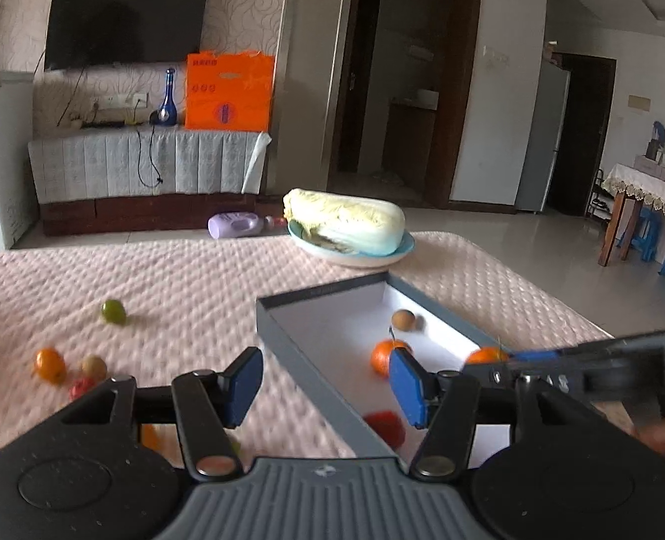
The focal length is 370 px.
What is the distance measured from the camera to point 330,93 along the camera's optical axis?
81.73 inches

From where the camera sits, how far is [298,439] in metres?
0.260

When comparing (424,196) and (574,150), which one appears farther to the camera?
(574,150)

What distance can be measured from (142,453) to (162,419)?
1.38 inches

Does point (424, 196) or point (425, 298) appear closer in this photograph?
point (425, 298)

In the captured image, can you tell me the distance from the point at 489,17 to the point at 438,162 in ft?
4.205

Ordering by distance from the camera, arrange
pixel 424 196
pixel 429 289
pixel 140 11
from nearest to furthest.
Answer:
pixel 429 289
pixel 140 11
pixel 424 196

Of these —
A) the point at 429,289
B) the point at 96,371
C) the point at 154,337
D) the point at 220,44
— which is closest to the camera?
the point at 96,371

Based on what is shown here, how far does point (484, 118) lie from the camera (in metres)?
2.541

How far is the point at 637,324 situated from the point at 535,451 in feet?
7.527

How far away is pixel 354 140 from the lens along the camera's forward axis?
3489 mm

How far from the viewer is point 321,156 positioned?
2.244 metres

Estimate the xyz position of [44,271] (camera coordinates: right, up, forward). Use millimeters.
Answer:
(-402, -2, 405)

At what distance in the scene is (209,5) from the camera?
160.7 cm

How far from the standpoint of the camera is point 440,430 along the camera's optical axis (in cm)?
7.2

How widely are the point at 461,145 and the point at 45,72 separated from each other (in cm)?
285.9

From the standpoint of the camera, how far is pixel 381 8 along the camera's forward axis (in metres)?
2.925

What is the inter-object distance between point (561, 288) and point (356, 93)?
2.554 m

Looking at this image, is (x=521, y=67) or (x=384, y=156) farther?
(x=384, y=156)

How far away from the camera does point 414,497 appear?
0.164ft

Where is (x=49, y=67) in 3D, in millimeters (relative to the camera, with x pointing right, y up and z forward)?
(-1549, 1115, 1352)

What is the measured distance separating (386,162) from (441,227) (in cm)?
140.5

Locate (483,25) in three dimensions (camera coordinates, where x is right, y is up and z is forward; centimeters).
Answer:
(113.2, 182.0, 215.8)
